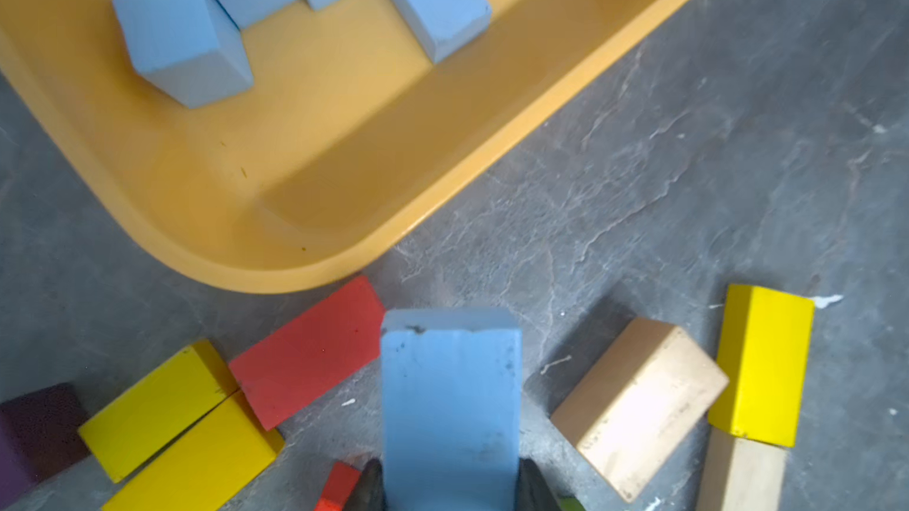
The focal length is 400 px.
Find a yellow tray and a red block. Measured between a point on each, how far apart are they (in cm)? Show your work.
Yellow tray: pixel (266, 190), depth: about 16.6 cm
Red block: pixel (309, 356), depth: about 15.3 cm
Gap across the image: about 6.6 cm
Depth gap = 16.6 - 15.3 = 1.3 cm
Straight-line distance = sqrt(gap across the image^2 + depth gap^2) = sqrt(6.6^2 + 1.3^2) = 6.7 cm
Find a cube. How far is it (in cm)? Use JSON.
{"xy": [179, 33], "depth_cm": 13.7}
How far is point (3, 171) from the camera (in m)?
0.161
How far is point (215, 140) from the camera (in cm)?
16.5
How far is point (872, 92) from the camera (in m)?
0.195
